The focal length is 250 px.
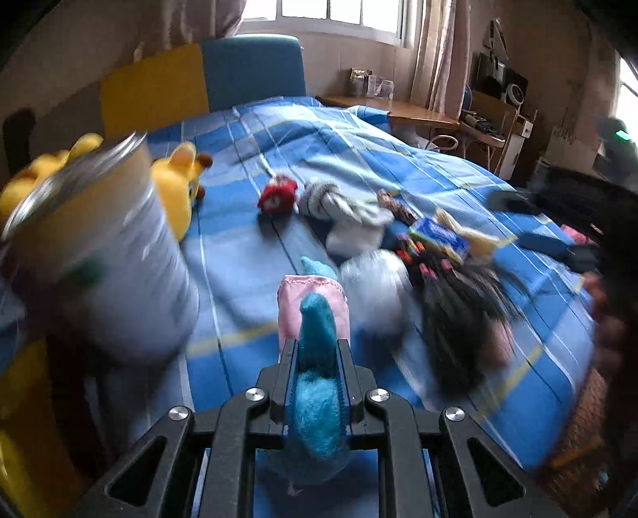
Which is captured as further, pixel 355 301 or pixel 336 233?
pixel 336 233

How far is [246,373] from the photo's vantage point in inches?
6.90

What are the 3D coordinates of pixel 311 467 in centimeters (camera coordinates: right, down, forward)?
(-0.3, 8.7, 7.8)

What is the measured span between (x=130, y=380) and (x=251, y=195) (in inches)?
11.62

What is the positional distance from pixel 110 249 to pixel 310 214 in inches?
9.49

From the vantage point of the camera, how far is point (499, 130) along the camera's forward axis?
1.269 m

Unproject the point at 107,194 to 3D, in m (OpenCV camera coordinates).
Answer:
(-0.112, -0.038, 0.095)

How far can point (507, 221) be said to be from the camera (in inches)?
14.59

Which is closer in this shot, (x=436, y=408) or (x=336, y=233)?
(x=436, y=408)

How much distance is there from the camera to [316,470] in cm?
7.8

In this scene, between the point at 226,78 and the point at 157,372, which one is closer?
the point at 157,372

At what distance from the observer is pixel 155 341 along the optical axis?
160 mm

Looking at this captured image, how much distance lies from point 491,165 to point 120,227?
7.345 feet

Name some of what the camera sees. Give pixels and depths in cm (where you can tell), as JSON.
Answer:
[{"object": "teal-and-pink plush toy", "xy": [317, 387]}, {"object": "blue plaid bedspread", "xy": [244, 256], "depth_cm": 26.9}]

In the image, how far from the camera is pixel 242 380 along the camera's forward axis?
170 millimetres

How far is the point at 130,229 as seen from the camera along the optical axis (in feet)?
0.386

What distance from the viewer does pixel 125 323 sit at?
0.132m

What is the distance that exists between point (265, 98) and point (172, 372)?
88.2 centimetres
